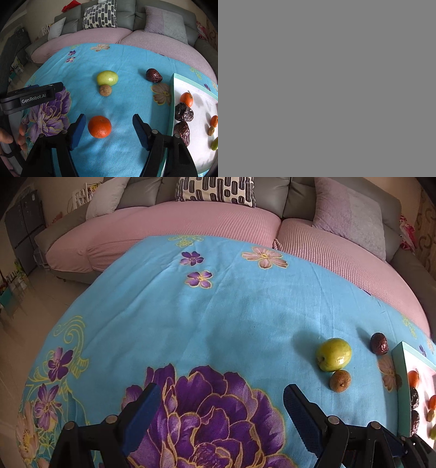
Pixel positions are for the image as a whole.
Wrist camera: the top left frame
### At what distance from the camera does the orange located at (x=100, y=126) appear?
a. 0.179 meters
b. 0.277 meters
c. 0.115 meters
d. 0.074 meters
c

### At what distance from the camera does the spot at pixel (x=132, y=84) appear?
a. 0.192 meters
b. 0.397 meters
a

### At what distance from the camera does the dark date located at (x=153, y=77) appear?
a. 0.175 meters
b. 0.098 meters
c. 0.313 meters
a

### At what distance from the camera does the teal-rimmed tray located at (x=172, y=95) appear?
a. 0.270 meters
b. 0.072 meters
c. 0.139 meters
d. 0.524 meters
c

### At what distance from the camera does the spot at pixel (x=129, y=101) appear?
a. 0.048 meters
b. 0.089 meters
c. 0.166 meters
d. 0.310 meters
c

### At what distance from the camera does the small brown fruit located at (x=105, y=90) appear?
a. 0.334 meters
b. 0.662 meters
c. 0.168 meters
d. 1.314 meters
c

